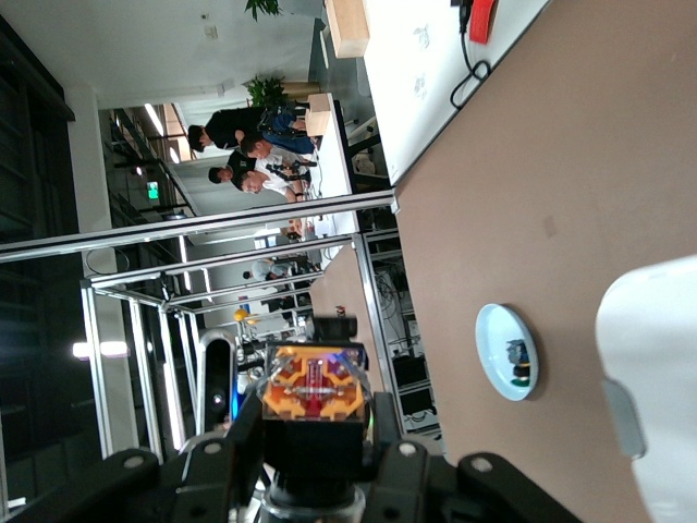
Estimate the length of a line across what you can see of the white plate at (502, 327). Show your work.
Actual size: about 18.1 cm
Edge pixels: (495, 305), (519, 400)
Apparent size = sqrt((519 - 495)^2 + (400 - 305)^2) = 98 px
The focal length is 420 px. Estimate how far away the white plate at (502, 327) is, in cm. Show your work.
Depth = focal length * actual size / apparent size = 420 * 18.1 / 98 = 77.6 cm
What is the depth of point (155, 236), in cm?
118.4
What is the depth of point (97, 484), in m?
0.101
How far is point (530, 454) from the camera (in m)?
0.798
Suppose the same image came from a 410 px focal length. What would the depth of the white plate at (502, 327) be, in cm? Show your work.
Depth = focal length * actual size / apparent size = 410 * 18.1 / 98 = 75.7 cm
